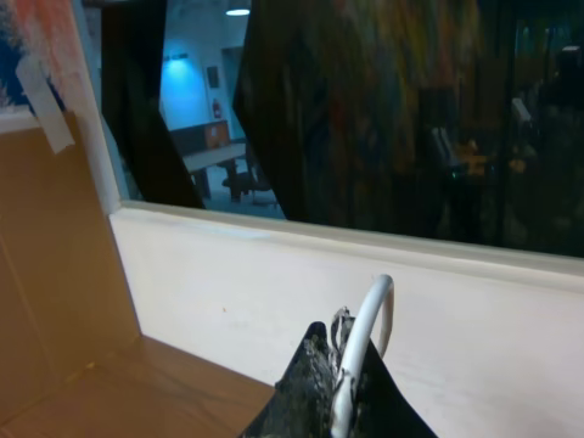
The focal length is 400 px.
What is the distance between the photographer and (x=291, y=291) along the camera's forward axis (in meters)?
0.75

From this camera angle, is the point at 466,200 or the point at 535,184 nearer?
the point at 535,184

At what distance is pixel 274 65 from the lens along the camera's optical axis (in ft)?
2.47

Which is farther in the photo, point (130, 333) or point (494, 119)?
point (130, 333)

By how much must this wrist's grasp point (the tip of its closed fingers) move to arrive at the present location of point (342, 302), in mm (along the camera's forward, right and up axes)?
(593, 82, -111)

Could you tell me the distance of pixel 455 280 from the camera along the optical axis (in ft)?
1.82

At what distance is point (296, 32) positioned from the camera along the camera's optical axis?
2.315 feet

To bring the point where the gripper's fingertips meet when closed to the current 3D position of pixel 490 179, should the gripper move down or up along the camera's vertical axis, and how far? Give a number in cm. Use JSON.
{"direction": "up", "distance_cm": 9.6}

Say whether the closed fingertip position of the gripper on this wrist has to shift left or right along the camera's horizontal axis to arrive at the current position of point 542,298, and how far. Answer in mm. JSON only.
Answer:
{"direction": "right", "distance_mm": 322}

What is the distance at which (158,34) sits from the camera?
897mm

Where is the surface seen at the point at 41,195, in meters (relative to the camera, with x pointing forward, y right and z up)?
(0.919, -0.552, 0.053)

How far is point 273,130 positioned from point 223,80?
15.7 cm

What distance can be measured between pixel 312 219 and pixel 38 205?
2.006ft

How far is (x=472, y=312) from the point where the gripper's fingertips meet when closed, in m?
0.53

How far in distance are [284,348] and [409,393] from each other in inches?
10.49

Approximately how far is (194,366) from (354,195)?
587mm

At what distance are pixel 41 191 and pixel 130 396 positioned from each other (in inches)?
19.55

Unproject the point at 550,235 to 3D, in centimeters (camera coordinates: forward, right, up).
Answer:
(55.7, 38.7, -2.5)

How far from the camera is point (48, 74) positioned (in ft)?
3.06

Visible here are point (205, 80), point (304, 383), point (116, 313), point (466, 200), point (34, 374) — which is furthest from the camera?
point (116, 313)

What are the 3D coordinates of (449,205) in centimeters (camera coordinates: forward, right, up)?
(63.5, 26.2, 2.3)

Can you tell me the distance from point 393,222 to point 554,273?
27.9cm

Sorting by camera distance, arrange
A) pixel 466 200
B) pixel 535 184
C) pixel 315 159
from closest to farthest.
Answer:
1. pixel 535 184
2. pixel 466 200
3. pixel 315 159

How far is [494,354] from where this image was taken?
1.811 ft

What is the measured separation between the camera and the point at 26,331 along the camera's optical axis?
35.76 inches

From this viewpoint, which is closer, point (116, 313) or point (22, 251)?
point (22, 251)

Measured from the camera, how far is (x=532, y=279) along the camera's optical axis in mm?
493
